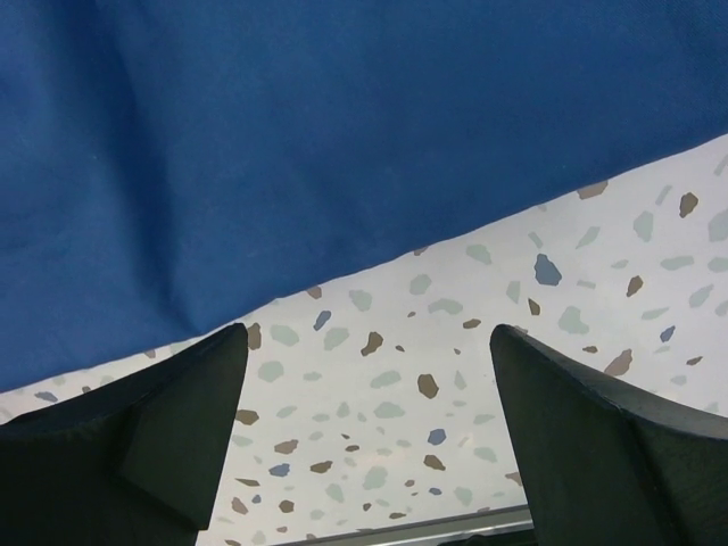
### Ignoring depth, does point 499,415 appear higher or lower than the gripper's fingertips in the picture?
lower

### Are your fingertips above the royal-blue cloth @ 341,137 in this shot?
no

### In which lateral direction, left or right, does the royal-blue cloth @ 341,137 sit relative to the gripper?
left

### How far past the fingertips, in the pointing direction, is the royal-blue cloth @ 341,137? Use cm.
roughly 10.4 centimeters

